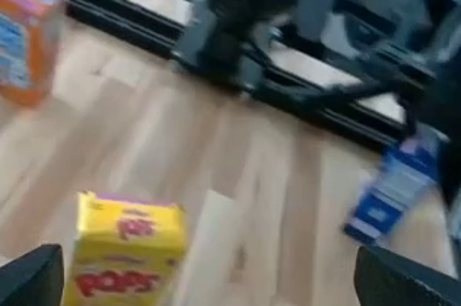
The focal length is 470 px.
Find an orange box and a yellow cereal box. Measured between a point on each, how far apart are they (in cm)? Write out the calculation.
Orange box: at (21, 12), depth ≈ 44.1 cm
Yellow cereal box: at (129, 254), depth ≈ 31.0 cm
Offset across the image ≈ 23.7 cm
Depth offset = 44.1 - 31.0 = 13.1 cm
Total distance = √(offset across the image² + depth offset²) = √(23.7² + 13.1²) = 27.1 cm
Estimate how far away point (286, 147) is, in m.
0.623
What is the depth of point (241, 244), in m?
0.492
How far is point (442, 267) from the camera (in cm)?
56.8
